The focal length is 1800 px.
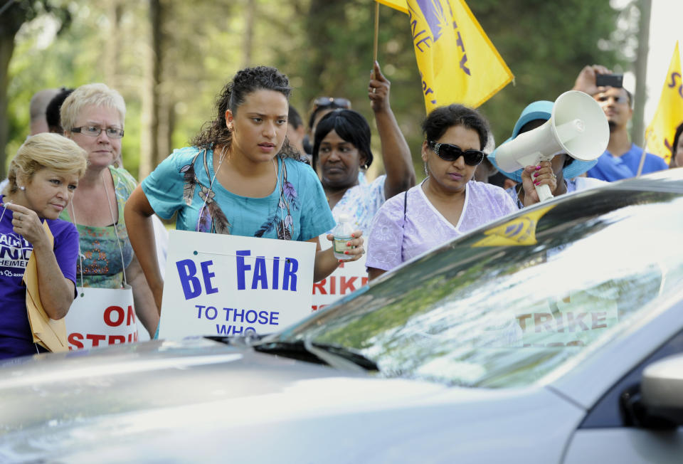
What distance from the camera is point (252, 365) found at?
4832mm

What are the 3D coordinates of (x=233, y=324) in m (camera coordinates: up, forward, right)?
(-0.42, 8.14, -0.49)

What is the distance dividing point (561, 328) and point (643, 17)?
2477 cm

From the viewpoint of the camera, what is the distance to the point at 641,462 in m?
3.83

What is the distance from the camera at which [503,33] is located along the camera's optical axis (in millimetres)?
44187

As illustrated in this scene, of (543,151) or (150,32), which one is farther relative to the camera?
(150,32)

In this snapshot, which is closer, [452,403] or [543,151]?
[452,403]

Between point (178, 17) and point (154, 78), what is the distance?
289 inches

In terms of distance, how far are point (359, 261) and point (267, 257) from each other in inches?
119

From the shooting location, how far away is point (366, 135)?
11844 millimetres

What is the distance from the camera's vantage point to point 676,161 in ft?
43.4

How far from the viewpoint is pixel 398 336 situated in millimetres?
4945

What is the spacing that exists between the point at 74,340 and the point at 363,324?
3876 millimetres

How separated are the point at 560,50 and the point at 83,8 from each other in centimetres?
1570

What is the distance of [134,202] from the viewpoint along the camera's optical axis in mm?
8805

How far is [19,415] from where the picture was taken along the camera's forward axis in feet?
14.3

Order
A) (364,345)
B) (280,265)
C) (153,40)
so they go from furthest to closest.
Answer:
(153,40) → (280,265) → (364,345)

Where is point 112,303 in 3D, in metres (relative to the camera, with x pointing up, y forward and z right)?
(-0.36, 9.09, -1.15)

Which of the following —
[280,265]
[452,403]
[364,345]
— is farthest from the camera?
[280,265]

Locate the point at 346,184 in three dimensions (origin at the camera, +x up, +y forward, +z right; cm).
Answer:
(31, 1174, 3)

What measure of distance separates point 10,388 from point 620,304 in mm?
1598

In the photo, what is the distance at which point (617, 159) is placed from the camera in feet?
45.3

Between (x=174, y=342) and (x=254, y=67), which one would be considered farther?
(x=254, y=67)
